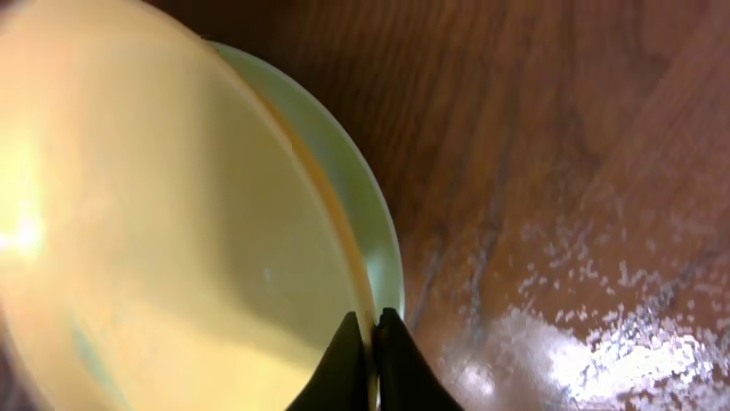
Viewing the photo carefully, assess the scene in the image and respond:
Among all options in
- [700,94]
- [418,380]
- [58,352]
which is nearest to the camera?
[418,380]

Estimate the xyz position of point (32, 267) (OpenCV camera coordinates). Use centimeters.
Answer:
(-13.5, 2.6, 15.0)

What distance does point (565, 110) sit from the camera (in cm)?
12.4

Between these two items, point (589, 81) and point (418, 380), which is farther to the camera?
point (589, 81)

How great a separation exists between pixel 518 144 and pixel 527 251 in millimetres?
39

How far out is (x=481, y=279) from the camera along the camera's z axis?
14.0 cm

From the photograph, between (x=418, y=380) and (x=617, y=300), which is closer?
(x=418, y=380)

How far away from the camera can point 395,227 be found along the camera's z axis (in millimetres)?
144

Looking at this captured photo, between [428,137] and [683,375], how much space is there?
122 mm

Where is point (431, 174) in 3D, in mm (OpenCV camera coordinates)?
(26, -11, 138)

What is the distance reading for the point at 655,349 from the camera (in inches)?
5.08

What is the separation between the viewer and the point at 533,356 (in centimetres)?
13.9

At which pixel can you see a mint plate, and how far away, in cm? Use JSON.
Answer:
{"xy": [349, 187], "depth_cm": 12.6}

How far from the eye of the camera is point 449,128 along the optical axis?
13.4 centimetres

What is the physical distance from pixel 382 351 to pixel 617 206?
101mm

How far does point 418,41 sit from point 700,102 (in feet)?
0.299

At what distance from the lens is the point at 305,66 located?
0.466ft

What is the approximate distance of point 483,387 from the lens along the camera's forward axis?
146 millimetres
